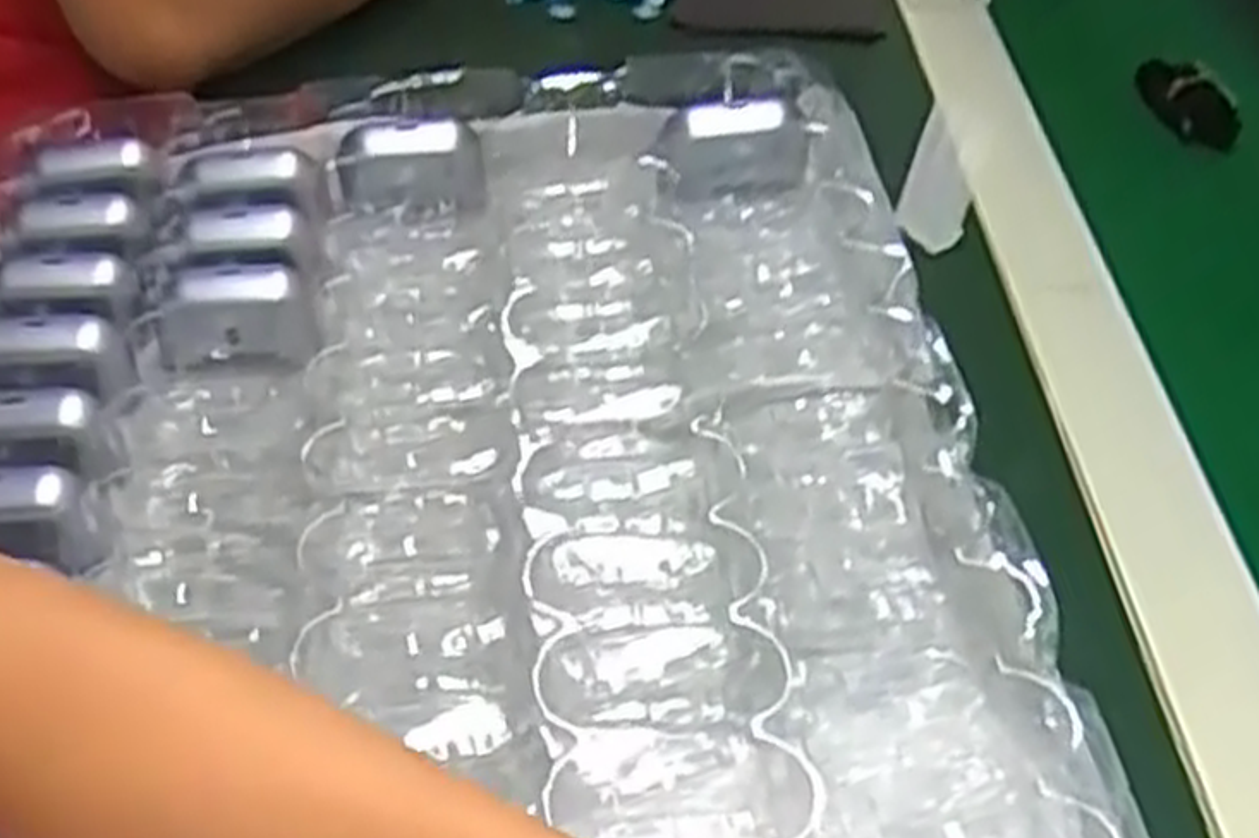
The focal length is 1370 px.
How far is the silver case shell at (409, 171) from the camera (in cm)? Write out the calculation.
Endpoints: (336, 170), (484, 164)
Real span ~ 6.2 cm
Span in the image = sqrt((484 - 336)**2 + (170 - 164)**2) = 148 px
Depth = focal length * real span / span in the image = 1370 * 6.2 / 148 = 57.4 cm
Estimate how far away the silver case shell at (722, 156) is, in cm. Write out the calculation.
Endpoints: (657, 154), (807, 138)
Real span ~ 6.3 cm
Span in the image = sqrt((807 - 657)**2 + (154 - 138)**2) = 151 px
Depth = focal length * real span / span in the image = 1370 * 6.3 / 151 = 57.2 cm
